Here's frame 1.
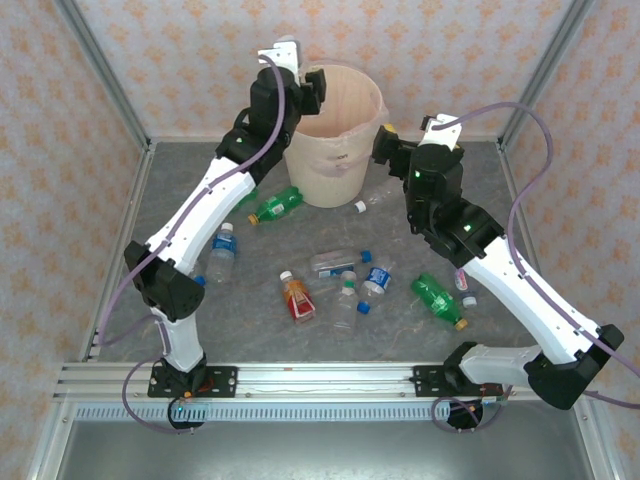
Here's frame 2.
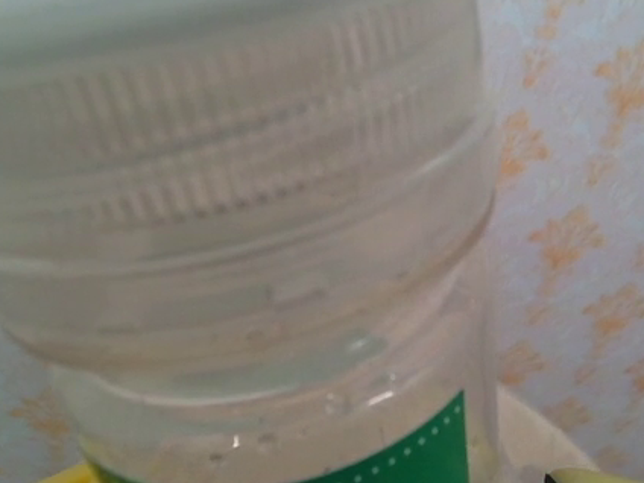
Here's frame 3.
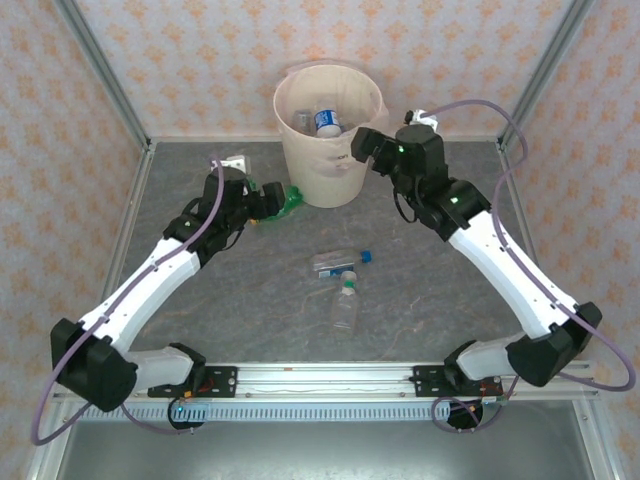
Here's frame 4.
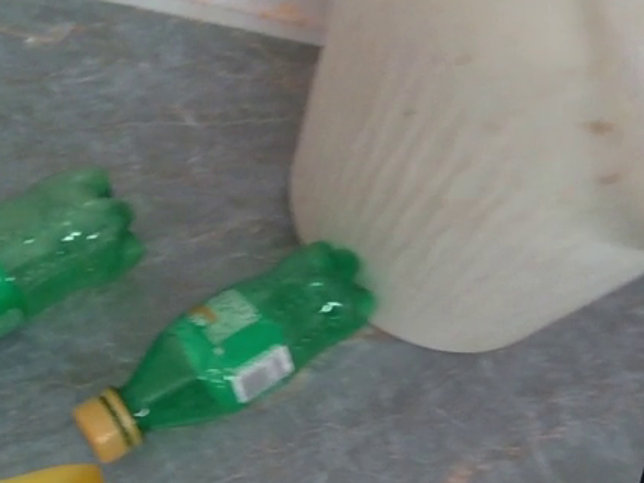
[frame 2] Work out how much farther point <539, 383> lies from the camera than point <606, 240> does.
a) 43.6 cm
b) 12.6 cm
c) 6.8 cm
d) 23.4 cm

c)

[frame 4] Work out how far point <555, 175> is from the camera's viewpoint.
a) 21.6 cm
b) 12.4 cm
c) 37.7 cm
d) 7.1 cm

a)

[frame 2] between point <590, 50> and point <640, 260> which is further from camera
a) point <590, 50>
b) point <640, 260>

b)

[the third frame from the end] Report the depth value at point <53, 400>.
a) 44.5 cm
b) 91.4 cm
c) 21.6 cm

a)

